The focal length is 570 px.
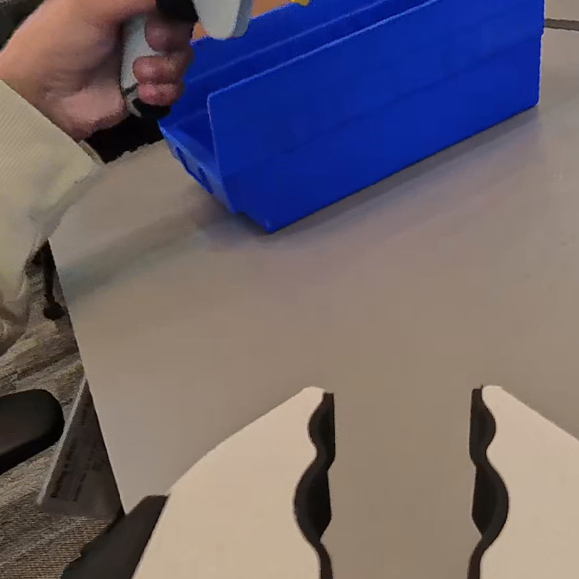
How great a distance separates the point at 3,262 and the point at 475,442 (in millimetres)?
431

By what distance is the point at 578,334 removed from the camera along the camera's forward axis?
261mm

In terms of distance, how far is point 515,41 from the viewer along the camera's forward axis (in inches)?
18.99

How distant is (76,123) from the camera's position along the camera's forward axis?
0.50 m

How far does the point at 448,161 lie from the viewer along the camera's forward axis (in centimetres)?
48.5

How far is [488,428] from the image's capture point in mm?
103

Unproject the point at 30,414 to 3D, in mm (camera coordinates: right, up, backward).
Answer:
(-179, -97, -446)

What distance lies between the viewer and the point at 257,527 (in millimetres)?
83

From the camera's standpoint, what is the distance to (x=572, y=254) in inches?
12.55

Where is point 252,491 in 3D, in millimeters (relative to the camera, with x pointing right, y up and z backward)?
(-6, -33, -92)

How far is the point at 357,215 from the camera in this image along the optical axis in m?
0.46

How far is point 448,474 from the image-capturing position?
8.65 inches

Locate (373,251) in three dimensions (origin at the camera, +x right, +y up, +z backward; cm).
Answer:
(6.1, 2.2, -40.0)
